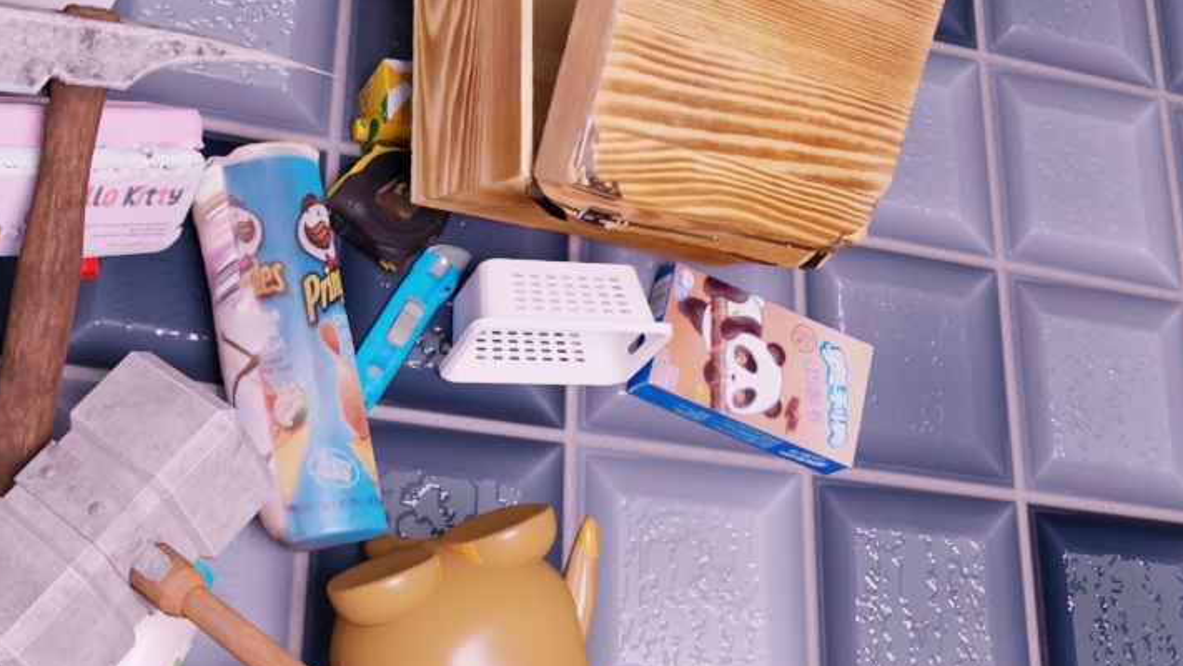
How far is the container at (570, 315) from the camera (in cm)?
93.4
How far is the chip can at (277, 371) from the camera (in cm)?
87.3
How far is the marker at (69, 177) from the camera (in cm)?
90.0
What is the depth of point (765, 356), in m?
0.972
